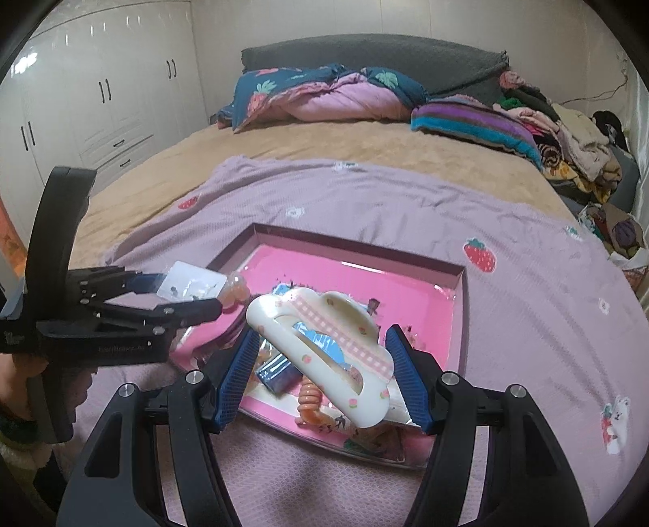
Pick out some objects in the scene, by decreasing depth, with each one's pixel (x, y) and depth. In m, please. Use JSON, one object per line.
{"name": "blue floral blanket", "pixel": [254, 90], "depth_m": 0.987}
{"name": "striped pillow", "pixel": [462, 117], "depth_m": 0.762}
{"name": "pink box", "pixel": [429, 296], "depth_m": 0.282}

